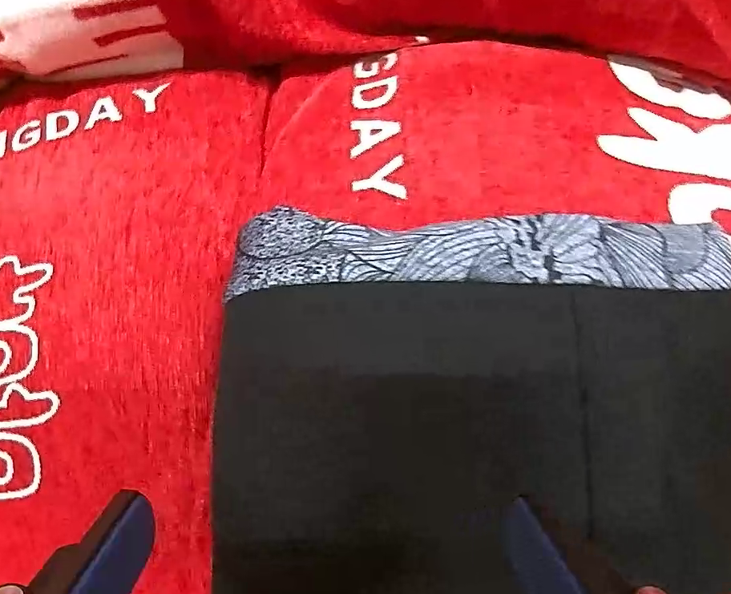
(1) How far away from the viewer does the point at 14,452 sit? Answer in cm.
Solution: It's about 25.5 cm away.
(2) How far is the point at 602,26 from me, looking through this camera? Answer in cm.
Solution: Somewhere near 30.6 cm.
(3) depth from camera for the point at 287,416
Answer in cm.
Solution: I'd estimate 19.4 cm.
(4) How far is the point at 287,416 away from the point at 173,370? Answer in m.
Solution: About 0.127 m.
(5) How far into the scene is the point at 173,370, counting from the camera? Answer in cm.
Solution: Roughly 28.7 cm.
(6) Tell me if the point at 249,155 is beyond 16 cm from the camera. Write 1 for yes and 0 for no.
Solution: 1
